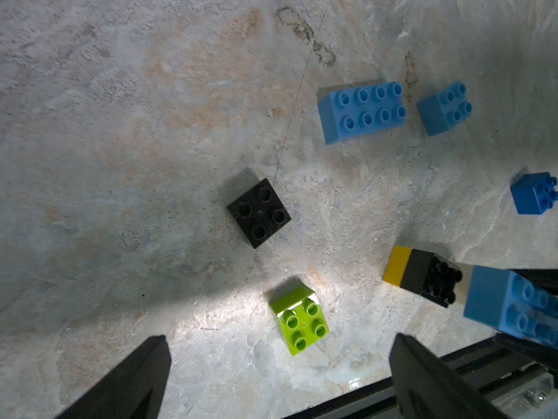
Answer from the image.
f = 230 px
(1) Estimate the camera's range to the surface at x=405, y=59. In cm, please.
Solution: 21.3 cm.
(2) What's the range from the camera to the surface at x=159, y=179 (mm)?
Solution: 152 mm.
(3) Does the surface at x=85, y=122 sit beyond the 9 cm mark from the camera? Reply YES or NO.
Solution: YES.
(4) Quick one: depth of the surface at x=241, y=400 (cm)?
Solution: 16.8 cm.
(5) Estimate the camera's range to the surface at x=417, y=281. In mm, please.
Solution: 178 mm.
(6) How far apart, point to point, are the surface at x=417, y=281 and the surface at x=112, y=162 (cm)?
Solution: 22.4 cm.
